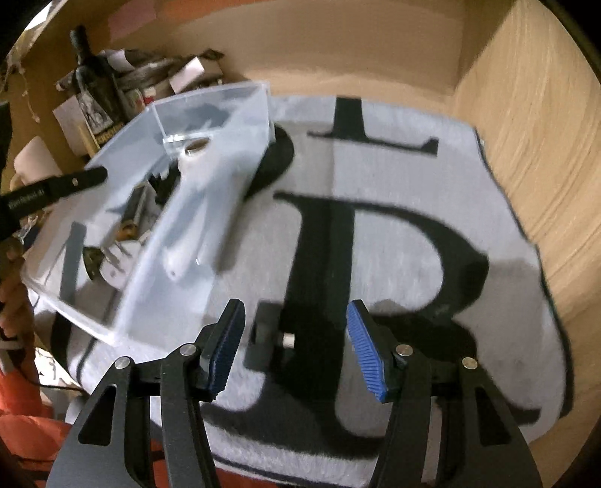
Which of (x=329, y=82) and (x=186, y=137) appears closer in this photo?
(x=186, y=137)

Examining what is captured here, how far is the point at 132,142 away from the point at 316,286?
0.261 meters

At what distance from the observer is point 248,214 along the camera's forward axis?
0.192m

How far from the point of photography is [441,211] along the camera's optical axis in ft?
0.591

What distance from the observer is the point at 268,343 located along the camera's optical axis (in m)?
0.131

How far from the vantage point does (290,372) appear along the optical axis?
120mm

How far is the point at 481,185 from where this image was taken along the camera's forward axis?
195 millimetres

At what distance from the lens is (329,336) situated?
132mm

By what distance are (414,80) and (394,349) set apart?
43.0 centimetres

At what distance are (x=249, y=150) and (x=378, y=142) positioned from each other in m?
0.154

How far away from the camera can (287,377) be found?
11.9 cm

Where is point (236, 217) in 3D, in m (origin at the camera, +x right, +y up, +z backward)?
(-0.049, 0.026, -0.190)

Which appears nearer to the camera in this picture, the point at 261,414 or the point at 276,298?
the point at 261,414

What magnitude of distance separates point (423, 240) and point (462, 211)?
66mm

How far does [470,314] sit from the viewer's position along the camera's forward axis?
12.5cm

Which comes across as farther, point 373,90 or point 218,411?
point 373,90

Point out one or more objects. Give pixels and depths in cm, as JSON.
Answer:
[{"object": "mat", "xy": [432, 263], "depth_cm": 15.2}, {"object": "box", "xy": [150, 180], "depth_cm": 19.6}]

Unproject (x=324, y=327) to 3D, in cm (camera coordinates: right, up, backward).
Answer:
(1.8, -4.8, -13.5)
